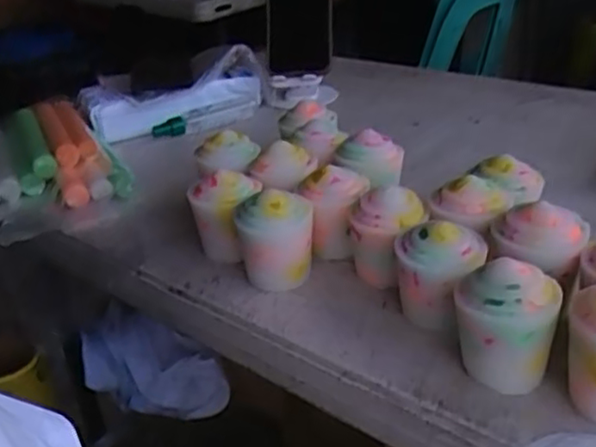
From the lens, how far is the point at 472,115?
750 mm

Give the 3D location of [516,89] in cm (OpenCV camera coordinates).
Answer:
(28.0, -17.3, 84.3)

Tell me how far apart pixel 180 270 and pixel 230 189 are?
76 mm

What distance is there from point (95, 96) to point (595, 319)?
2.136ft

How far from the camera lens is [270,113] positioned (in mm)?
834

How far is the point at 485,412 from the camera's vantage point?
1.215 ft

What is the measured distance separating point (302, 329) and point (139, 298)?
6.71 inches

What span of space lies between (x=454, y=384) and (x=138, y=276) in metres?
0.276

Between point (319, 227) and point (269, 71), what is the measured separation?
1.204 feet

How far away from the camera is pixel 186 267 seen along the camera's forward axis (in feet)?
1.729

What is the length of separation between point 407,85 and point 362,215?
522 mm

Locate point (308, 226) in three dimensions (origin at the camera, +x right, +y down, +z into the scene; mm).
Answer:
(8, 2, 471)

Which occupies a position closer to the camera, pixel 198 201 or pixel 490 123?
pixel 198 201

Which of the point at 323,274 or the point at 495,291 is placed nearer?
the point at 495,291

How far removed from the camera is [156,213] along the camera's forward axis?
0.625 meters

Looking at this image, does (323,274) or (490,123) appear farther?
(490,123)

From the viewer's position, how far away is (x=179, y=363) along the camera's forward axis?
0.870 m

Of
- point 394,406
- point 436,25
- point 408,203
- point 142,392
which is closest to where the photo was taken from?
point 394,406

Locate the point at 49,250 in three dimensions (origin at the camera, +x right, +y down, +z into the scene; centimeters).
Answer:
(-23.5, 2.5, 61.3)

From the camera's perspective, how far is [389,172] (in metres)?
0.530

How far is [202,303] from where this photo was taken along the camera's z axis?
0.491 m

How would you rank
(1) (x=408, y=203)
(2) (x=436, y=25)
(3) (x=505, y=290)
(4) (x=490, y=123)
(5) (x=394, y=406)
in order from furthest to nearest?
(2) (x=436, y=25) > (4) (x=490, y=123) > (1) (x=408, y=203) > (5) (x=394, y=406) > (3) (x=505, y=290)

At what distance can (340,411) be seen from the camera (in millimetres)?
426
